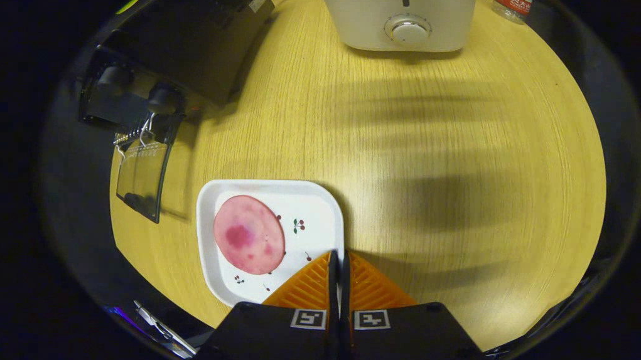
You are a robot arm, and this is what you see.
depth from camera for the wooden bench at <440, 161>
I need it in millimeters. about 134 mm
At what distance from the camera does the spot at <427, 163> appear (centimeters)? about 13.8 cm
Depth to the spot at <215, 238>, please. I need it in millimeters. about 190 mm
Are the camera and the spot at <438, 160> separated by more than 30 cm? no
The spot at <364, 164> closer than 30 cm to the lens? yes
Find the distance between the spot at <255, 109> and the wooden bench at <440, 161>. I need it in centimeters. about 18.7 cm
